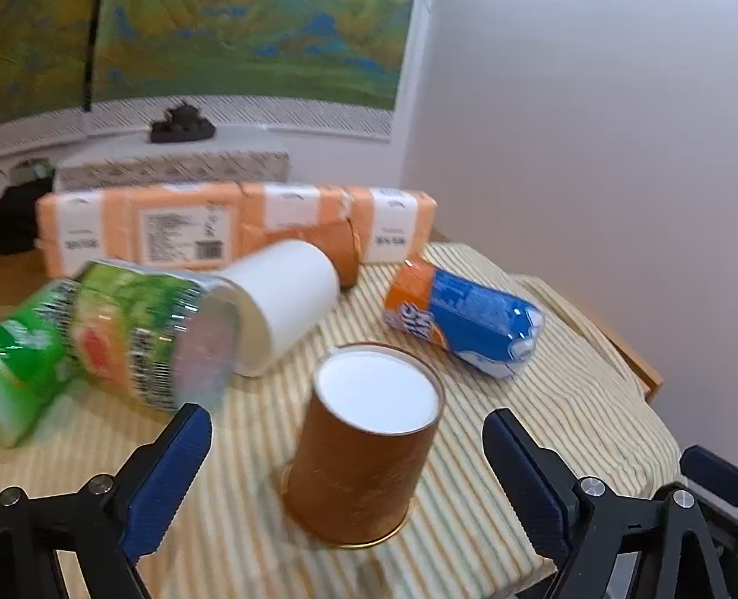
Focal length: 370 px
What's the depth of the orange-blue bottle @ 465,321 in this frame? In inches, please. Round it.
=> Estimated at 11 inches.
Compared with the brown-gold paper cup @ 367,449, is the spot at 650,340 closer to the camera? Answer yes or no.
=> No
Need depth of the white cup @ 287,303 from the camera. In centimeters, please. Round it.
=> 23 centimeters or so.
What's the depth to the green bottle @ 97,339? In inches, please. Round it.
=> About 6 inches.
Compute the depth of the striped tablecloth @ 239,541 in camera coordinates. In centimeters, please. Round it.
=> It's about 14 centimeters away.
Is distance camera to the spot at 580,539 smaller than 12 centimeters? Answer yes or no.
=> Yes
